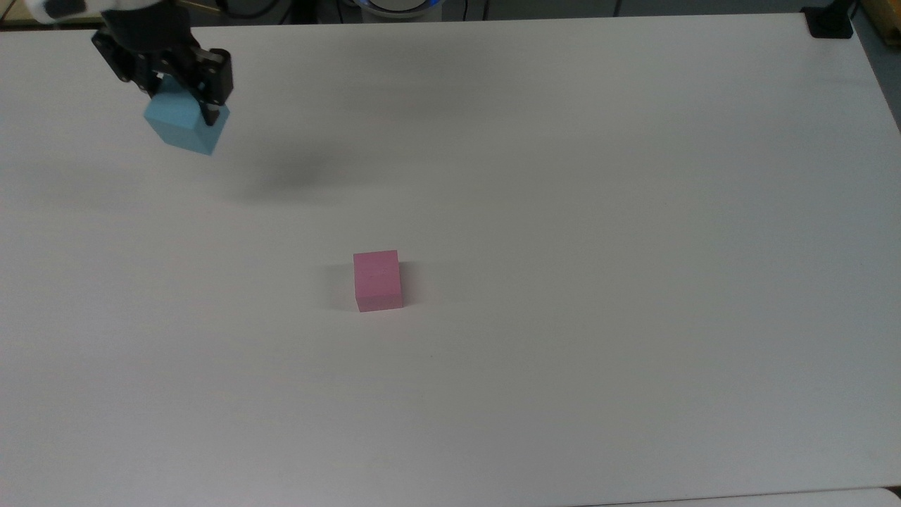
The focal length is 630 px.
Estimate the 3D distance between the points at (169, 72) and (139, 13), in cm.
8.6
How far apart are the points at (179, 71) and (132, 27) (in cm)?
7.5
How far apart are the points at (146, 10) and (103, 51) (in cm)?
11.9
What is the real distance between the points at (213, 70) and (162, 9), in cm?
7.3
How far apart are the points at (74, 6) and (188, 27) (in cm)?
10.2
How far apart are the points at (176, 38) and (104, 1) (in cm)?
7.4
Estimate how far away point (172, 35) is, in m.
0.590
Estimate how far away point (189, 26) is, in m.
0.610
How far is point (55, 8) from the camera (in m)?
0.518
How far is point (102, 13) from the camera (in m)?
0.563
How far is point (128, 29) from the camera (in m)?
0.568
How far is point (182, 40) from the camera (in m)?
0.604
